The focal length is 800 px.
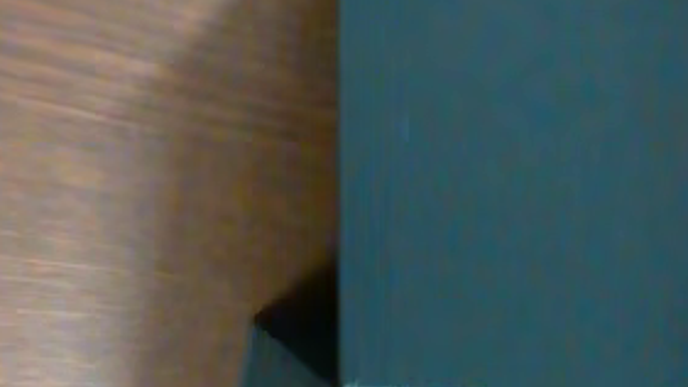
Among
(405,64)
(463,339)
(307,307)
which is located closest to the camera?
(463,339)

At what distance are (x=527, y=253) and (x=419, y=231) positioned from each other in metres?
0.044

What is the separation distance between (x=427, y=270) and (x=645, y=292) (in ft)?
0.315

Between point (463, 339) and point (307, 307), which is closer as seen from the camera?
point (463, 339)

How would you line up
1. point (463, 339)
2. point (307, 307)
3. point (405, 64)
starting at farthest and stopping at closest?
point (307, 307)
point (405, 64)
point (463, 339)

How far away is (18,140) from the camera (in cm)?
26.4

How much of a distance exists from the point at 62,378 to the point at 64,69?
112 millimetres

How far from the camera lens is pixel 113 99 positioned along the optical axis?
10.84 inches

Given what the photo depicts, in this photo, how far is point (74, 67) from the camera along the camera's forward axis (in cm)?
26.8

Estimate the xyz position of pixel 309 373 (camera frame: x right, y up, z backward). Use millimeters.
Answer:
(-12, -59, -257)

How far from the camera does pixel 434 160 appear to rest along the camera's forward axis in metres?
0.279

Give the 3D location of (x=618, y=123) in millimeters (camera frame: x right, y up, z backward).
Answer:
(105, 26, -326)

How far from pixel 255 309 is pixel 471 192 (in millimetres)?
96

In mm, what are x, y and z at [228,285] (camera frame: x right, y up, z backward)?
(-45, -36, -305)

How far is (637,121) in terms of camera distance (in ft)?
1.089

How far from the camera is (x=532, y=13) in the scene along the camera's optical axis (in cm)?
32.1

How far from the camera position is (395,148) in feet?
0.892

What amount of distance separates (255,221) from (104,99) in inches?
2.89

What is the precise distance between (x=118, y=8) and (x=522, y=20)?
0.494 ft

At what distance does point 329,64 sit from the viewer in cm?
30.8

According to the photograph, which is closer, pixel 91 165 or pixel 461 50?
pixel 91 165

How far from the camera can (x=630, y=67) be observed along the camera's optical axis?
0.339 m
